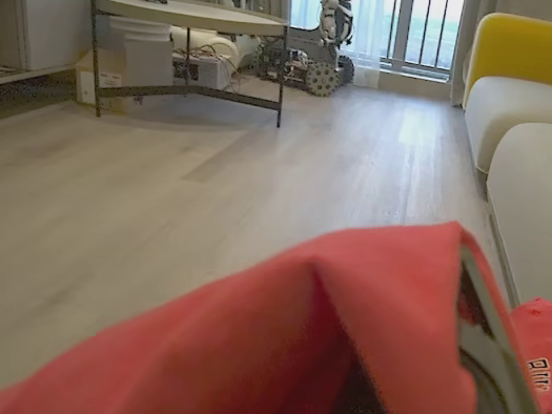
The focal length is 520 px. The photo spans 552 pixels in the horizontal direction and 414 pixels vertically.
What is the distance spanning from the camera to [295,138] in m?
2.34

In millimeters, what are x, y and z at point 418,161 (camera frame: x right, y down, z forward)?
(600, -192, 2181)

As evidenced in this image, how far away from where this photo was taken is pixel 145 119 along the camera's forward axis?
240.1 centimetres

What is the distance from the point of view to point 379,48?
145.64 inches

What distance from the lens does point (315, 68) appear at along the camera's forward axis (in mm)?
3262

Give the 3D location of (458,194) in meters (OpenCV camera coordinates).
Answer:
(0.661, -0.038, 1.842)

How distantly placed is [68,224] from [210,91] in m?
1.22

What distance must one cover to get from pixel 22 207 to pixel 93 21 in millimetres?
941

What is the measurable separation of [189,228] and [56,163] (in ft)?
2.00

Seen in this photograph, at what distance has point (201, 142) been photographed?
7.133 feet

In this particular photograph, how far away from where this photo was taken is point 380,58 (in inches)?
146.41

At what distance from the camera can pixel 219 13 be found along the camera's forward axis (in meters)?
2.37

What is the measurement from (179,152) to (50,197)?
1.694 feet

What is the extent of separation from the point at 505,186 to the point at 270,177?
840 millimetres

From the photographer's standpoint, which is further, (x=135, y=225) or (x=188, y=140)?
(x=188, y=140)

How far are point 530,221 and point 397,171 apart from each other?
1040 millimetres

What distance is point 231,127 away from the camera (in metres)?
2.40

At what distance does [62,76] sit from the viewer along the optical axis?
2.68 m

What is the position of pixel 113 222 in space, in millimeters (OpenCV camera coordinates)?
(-398, 36, 1510)
